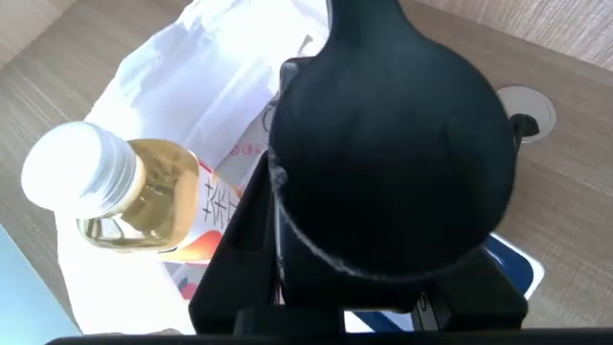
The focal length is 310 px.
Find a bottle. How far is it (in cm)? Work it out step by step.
Position in the image: (122, 183)
Edges: (115, 250), (140, 139)
Span in pixels = √((140 - 115)² + (250 - 139)²) = 114 px
Real span ≈ 5.8 cm
Depth = focal length × real span / span in pixels = 310 × 5.8 / 114 = 15.8 cm
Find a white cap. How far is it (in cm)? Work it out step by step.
Position in the image: (79, 166)
Edges: (58, 211), (100, 128)
Span in pixels = √((100 - 58)² + (211 - 128)²) = 93 px
Real span ≈ 3.8 cm
Depth = focal length × real span / span in pixels = 310 × 3.8 / 93 = 12.7 cm
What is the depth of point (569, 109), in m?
0.275
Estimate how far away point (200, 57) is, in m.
0.318
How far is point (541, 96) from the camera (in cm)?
28.5
